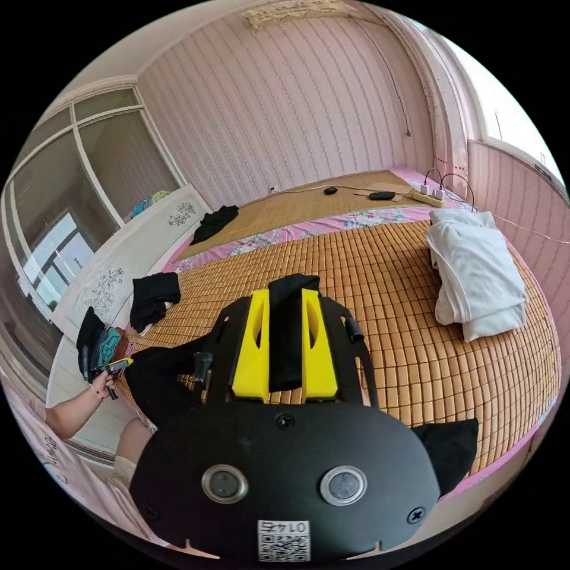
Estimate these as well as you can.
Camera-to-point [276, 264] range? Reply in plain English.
Seen from the camera, point [276, 264] lies at a depth of 0.580 meters.
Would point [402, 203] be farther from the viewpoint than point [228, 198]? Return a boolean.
false
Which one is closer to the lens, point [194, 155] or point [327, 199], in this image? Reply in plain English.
Between point [194, 155] and point [327, 199], the one that comes first in depth is point [327, 199].
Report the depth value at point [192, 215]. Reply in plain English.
The image puts point [192, 215] at a depth of 1.334 meters.
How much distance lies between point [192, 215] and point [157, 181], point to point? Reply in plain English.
The Euclidean distance from point [192, 215] to point [157, 181] measures 0.599 meters.
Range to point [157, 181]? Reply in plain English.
The camera's distance to point [157, 181] comes out to 1.167 meters.
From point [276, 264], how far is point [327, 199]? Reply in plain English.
The actual distance between point [276, 264] and point [327, 199] is close to 0.569 meters.
